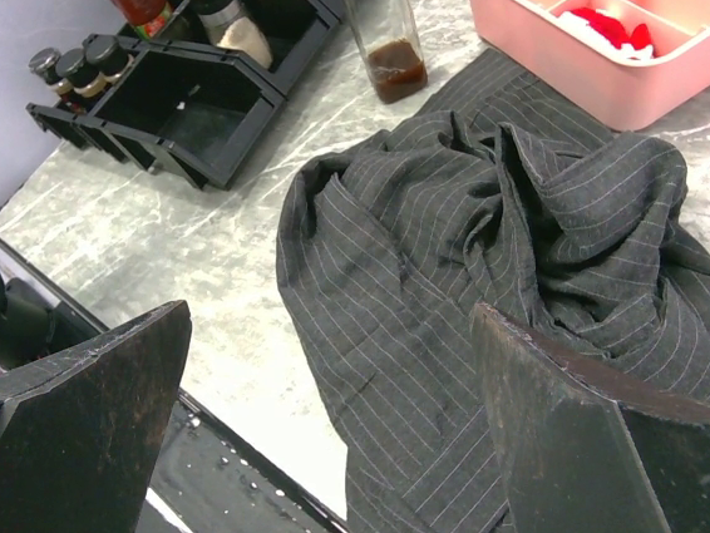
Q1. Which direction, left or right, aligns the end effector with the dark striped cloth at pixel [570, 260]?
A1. Right

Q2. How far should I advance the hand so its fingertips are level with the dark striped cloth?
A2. ~4.0 inches

